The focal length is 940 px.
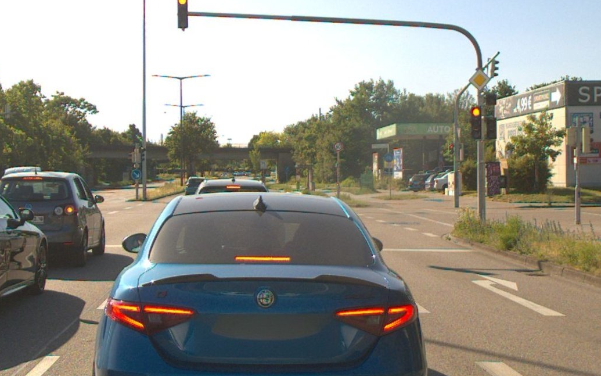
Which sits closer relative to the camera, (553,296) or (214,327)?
(214,327)

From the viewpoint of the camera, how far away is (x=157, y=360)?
14.8 ft

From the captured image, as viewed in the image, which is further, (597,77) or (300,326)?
(597,77)

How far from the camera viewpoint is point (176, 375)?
4347 millimetres

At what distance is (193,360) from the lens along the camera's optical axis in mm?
4552

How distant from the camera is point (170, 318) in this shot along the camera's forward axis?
15.1 feet

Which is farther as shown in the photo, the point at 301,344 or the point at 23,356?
the point at 23,356

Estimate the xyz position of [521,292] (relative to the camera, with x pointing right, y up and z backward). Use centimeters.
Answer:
(313, -141, -1349)

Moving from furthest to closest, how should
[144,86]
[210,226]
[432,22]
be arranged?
[144,86]
[432,22]
[210,226]

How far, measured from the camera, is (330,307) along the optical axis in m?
4.58

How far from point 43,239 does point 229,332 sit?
839cm

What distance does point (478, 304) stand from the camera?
39.3 ft

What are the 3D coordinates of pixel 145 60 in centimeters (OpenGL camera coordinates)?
(-1017, 796, -6104)

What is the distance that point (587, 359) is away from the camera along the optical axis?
8341 millimetres

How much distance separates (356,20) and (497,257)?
824 centimetres

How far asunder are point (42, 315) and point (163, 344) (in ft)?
20.3

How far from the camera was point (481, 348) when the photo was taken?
874cm

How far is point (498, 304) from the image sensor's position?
39.3ft

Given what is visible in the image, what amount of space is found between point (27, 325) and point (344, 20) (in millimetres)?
16589

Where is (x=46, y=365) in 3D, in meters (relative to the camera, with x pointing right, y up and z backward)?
(-2.08, -1.38, -7.59)

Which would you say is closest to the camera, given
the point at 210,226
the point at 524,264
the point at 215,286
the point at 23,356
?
the point at 215,286

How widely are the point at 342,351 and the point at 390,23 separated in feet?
68.7

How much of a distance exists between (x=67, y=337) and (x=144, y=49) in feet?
176
